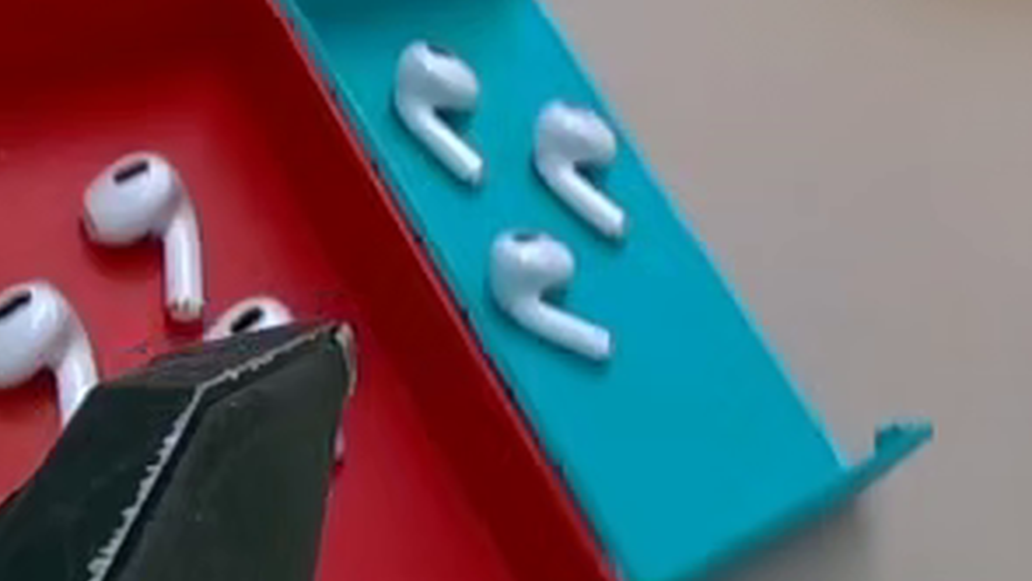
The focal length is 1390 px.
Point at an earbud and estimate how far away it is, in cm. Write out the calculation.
Pixel: (134, 201)
Edges: (102, 173), (200, 267)
Apparent span = sqrt((200 - 102)^2 + (267 - 173)^2) = 136 px
Physical span ≈ 2.3 cm
Depth = focal length * physical span / apparent span = 1390 * 2.3 / 136 = 23.5 cm
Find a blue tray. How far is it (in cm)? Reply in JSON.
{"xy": [694, 453], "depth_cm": 27.1}
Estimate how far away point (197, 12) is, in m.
0.264
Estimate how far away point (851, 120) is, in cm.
34.1
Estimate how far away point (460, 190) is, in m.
0.282
